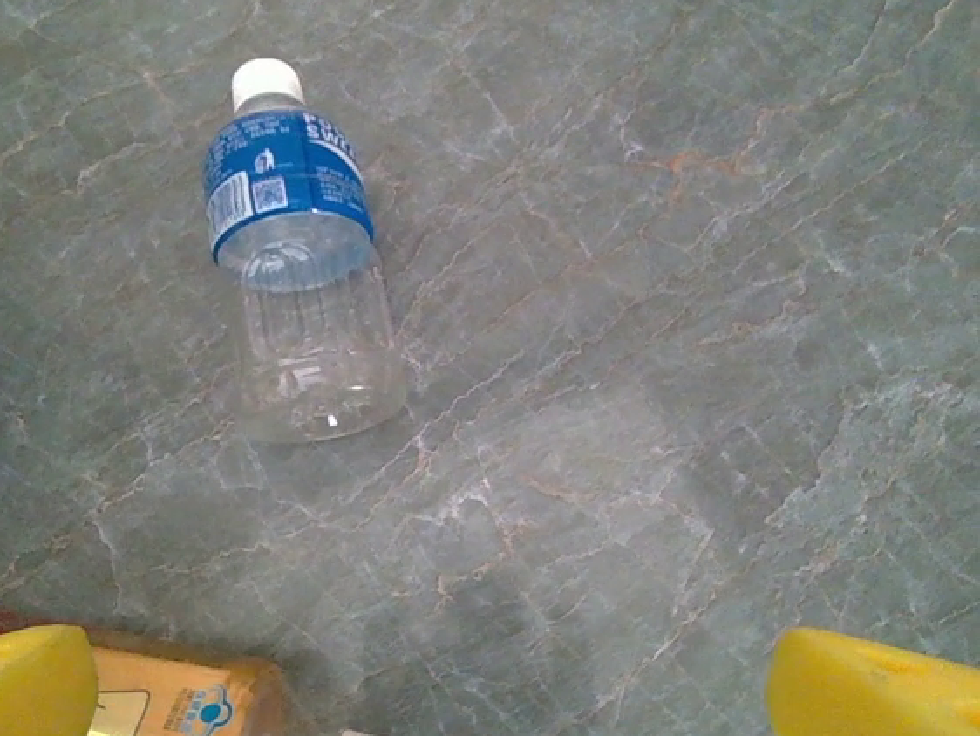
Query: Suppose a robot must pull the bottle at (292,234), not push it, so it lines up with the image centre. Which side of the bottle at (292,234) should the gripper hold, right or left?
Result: Right
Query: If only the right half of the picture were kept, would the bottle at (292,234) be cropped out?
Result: Yes
